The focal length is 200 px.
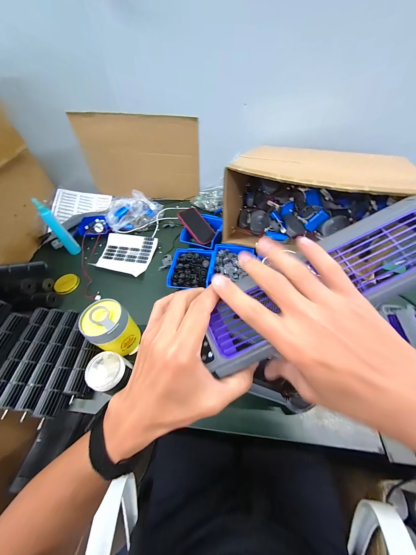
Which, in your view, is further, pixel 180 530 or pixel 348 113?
pixel 348 113

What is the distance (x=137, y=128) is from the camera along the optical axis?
79.6 cm

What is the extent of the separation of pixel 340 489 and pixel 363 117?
151.5 cm

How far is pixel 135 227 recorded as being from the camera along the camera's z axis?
0.794 m

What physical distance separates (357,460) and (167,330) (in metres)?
0.714

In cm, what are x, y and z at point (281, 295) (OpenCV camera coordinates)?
(6.5, 1.6, 17.9)

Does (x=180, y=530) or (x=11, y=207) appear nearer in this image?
(x=180, y=530)

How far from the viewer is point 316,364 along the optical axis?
0.492 feet

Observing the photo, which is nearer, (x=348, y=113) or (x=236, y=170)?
(x=236, y=170)

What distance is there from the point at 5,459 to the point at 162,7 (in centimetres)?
160.1

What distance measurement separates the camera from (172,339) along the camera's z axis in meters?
0.181

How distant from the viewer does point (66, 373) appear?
453 mm

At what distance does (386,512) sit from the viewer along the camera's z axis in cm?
38.1

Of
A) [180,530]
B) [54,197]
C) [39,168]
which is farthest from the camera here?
[54,197]

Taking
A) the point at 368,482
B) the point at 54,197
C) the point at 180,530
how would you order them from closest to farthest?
the point at 180,530
the point at 368,482
the point at 54,197

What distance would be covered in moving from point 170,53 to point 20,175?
0.660 metres

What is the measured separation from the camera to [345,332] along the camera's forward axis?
15.3 cm

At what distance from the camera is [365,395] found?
0.463 ft

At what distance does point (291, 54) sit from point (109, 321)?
1389mm

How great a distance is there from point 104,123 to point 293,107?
3.088ft

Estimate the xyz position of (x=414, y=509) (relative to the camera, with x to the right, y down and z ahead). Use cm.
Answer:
(60.8, 68.3, 59.9)

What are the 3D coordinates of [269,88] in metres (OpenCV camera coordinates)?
(0.307, -0.940, 1.014)

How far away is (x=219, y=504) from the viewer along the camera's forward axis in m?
0.379
